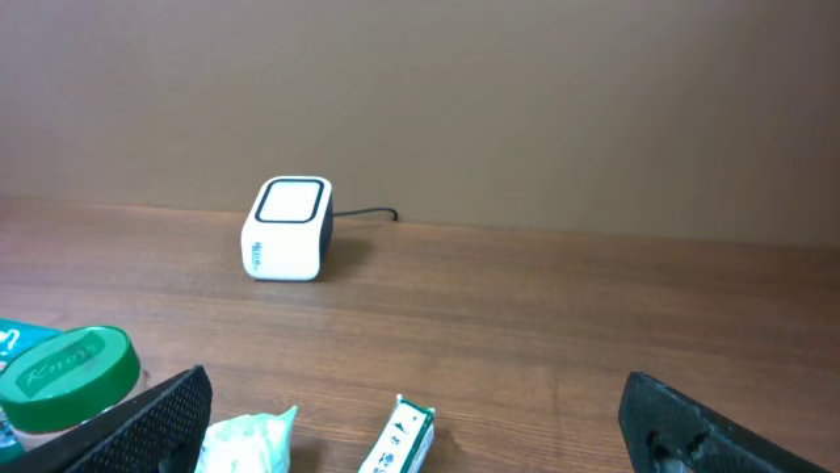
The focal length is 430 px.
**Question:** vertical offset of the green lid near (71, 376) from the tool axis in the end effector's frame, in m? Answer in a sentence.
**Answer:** The TCP, moving up or down in the gripper frame to center on the green lid near (71, 376), needs to go 0.102 meters down.

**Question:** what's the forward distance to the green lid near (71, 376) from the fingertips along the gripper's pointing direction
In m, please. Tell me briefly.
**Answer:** Approx. 0.112 meters.

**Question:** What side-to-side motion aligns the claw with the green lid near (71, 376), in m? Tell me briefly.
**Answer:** 0.197 meters left or so.

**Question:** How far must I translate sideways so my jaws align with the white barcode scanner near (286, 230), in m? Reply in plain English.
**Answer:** 0.148 meters left to line up with the white barcode scanner near (286, 230).

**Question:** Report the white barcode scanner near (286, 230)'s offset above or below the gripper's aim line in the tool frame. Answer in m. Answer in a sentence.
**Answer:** For the arm to point straight at the white barcode scanner near (286, 230), its up/down shift in the gripper's own frame is 0.123 meters down.

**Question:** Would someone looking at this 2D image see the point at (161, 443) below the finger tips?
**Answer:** Yes.

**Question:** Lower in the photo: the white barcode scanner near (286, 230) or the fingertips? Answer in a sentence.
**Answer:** In the photo, the fingertips appear lower than the white barcode scanner near (286, 230).

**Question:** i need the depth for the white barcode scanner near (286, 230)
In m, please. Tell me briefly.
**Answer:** 0.478 meters, roughly.

